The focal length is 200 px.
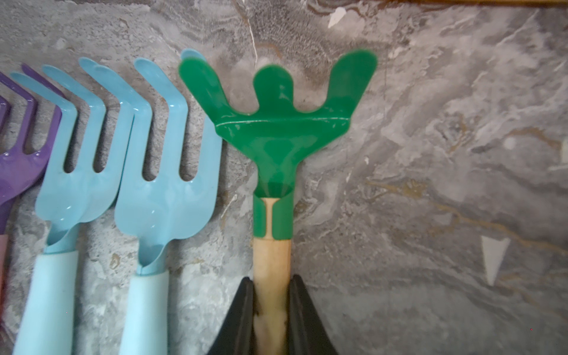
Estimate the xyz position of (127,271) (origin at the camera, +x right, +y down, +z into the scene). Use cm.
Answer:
(-8.8, 5.5, 12.1)

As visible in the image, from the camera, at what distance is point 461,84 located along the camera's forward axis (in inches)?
3.83

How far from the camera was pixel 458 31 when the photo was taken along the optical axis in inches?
3.99

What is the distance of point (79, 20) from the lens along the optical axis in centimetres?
16.6

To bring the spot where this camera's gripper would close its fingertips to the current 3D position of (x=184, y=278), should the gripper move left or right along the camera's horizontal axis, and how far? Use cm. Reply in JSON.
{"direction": "left", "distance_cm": 5.0}

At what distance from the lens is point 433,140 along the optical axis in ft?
0.32

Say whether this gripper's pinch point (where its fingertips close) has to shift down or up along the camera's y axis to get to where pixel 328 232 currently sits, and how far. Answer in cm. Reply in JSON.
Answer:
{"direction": "up", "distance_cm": 2.4}

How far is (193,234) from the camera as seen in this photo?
107mm

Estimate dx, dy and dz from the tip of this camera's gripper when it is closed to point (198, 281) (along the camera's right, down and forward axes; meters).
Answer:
(-0.042, 0.005, 0.015)

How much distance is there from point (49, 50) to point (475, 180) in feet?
1.02

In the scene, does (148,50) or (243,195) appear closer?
(243,195)

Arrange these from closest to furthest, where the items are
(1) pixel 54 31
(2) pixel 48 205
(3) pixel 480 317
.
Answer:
(3) pixel 480 317, (2) pixel 48 205, (1) pixel 54 31

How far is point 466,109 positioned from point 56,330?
0.24 metres

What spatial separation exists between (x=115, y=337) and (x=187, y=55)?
168 mm

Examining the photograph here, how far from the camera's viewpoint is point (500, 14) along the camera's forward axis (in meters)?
0.10

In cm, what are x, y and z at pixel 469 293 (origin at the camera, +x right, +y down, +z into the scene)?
(8.5, 4.7, 8.5)

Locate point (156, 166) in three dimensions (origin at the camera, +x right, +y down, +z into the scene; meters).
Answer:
(-0.073, -0.005, 0.126)

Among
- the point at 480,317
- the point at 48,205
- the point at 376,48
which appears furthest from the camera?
the point at 48,205

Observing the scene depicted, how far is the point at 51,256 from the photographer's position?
0.368 feet

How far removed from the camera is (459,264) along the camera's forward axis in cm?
8.7

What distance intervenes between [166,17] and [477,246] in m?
0.22

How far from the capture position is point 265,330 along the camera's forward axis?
0.261 ft

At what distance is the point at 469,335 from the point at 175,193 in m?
0.15

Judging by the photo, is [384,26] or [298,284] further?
[384,26]

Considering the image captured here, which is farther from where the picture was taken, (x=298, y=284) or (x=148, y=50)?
(x=148, y=50)

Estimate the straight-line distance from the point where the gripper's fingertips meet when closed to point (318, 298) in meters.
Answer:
0.02

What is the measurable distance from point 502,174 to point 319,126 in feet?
0.27
